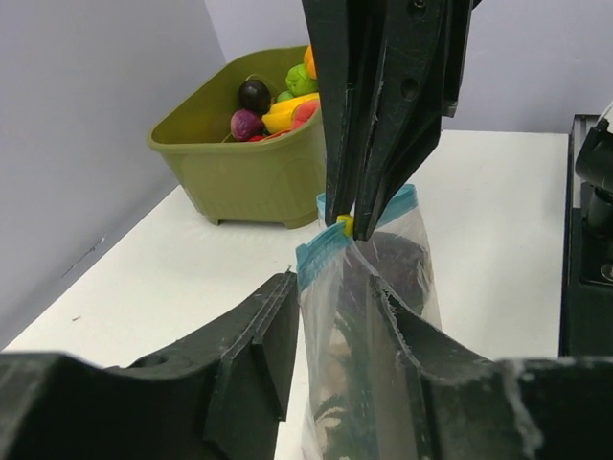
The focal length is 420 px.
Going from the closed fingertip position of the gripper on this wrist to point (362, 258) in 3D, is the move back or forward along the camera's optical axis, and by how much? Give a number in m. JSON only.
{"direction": "forward", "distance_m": 0.066}

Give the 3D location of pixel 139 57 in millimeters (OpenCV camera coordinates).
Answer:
(-310, -322, 805)

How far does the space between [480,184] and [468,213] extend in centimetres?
7.6

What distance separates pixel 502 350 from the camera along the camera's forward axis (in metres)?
0.428

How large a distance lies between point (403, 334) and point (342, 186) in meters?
0.133

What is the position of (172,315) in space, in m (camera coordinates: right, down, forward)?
(-0.183, 0.119, 0.591)

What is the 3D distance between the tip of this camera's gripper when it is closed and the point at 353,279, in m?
0.056

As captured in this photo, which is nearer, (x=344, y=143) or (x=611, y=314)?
(x=344, y=143)

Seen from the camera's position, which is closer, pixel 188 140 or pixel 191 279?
pixel 191 279

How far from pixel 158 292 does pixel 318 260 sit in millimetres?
506

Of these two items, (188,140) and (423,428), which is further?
(188,140)

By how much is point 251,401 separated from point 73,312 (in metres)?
0.654

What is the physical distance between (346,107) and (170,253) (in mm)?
566

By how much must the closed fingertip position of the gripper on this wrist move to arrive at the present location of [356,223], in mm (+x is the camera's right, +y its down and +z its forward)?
(17, -22, 63)

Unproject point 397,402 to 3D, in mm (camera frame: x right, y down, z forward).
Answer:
(15, 29, 67)

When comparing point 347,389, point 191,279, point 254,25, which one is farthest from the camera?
point 254,25

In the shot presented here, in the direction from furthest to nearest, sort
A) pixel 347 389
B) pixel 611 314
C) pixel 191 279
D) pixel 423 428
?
pixel 191 279 → pixel 611 314 → pixel 347 389 → pixel 423 428

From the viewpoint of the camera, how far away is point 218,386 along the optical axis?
0.070 m

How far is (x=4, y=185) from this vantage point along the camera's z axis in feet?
2.123

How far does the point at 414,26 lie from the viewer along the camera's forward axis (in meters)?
0.166

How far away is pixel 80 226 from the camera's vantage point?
757 millimetres

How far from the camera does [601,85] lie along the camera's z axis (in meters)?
0.675

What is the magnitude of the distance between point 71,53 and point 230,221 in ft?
1.200

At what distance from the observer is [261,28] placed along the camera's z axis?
914mm

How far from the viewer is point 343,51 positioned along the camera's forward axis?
185mm

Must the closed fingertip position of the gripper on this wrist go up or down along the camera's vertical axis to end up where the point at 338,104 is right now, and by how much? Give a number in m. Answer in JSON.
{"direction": "up", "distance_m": 0.078}

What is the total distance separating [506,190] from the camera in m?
0.622
